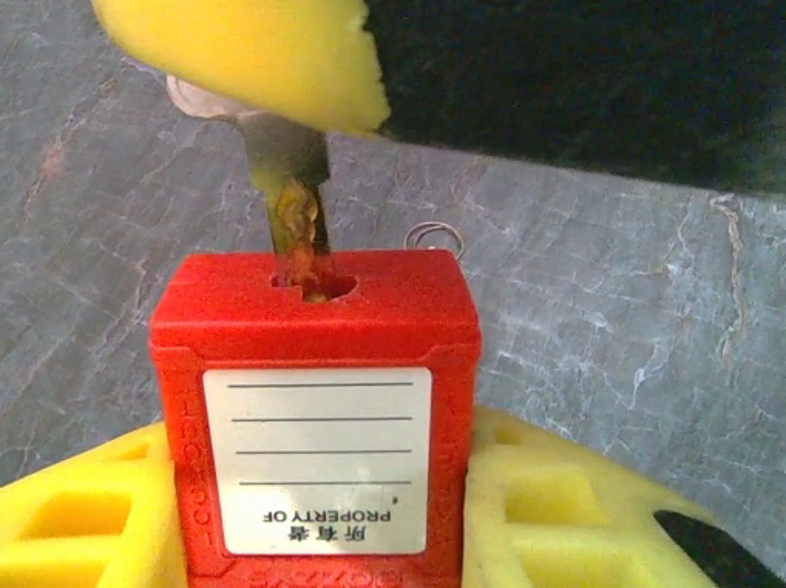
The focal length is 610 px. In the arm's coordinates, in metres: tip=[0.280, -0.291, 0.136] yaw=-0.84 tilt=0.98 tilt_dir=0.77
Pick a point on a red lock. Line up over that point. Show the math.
Red lock: at (318, 417)
Where the gripper would land: (327, 443)
Gap right in the image ≈ 0.001 m
Gap up in the image ≈ -0.002 m
Image right, in the arm's axes = (cos(yaw), sin(yaw)) = (cos(-0.84), sin(-0.84)) = (0.667, -0.745)
Image up, in the arm's axes = (-sin(yaw), cos(yaw)) = (0.745, 0.667)
Move = gap right * image right + gap up * image up = 0.001 * (0.667, -0.745) + (-0.002) * (0.745, 0.667) = (-0.001, -0.002) m
Target = tip + move = (0.280, -0.291) + (-0.001, -0.002) = (0.279, -0.293) m
Distance to move = sqrt((-0.001)^2 + (-0.002)^2) = 0.002 m
Lined up already (within 0.02 m)? 0.002 < 0.02, so yes
